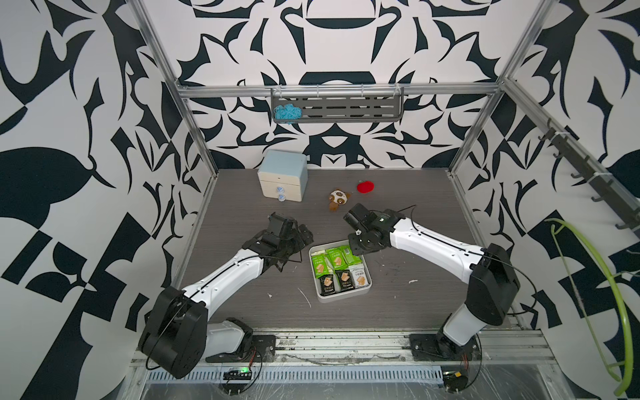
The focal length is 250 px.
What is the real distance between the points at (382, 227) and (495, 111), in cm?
78.1
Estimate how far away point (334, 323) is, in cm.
80.2
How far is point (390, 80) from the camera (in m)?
0.936
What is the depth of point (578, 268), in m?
0.664
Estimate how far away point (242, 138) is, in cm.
112.8
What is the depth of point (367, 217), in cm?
66.2
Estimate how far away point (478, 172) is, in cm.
106.6
